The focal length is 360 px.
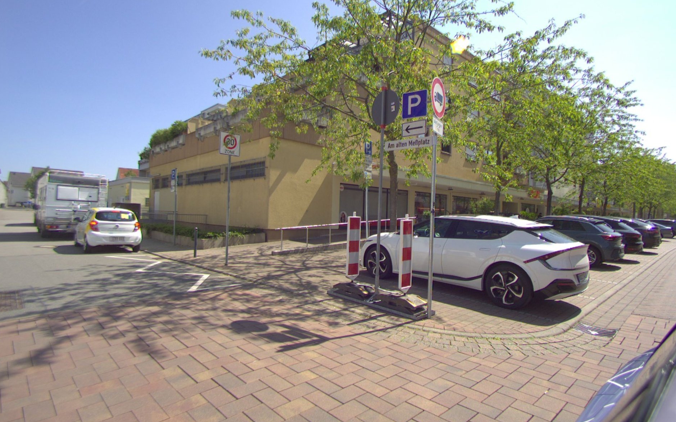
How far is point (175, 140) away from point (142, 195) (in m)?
24.3

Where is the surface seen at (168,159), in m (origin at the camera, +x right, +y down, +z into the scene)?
(-11.35, -3.34, 23.72)

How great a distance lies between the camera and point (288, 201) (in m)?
15.4

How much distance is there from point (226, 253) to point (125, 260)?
2.90 m

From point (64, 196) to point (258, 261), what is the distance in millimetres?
10619

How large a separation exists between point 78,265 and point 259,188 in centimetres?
732

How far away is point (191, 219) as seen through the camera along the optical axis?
2074cm

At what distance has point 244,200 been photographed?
53.0 ft

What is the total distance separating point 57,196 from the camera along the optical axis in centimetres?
1481

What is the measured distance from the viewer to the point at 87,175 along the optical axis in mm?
15599

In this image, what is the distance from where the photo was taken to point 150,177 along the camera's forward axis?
27013mm

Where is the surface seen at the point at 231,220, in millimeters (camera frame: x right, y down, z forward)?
(-5081, 424, 17033)

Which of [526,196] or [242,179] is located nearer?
[242,179]

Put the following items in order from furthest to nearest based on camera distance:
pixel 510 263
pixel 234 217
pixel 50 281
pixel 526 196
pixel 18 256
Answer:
pixel 526 196 > pixel 234 217 > pixel 18 256 > pixel 50 281 > pixel 510 263

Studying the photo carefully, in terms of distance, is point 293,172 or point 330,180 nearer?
point 293,172

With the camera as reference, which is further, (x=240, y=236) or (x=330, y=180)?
(x=330, y=180)

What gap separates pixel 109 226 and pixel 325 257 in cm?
714

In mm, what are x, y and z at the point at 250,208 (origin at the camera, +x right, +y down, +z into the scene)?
(-3904, -122, 15784)

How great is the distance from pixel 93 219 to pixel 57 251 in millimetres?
1805

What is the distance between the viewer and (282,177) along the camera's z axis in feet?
49.7

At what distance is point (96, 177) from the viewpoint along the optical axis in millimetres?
15789

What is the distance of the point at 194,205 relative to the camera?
20508 millimetres

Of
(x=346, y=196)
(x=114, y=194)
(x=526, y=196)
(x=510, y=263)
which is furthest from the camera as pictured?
(x=114, y=194)
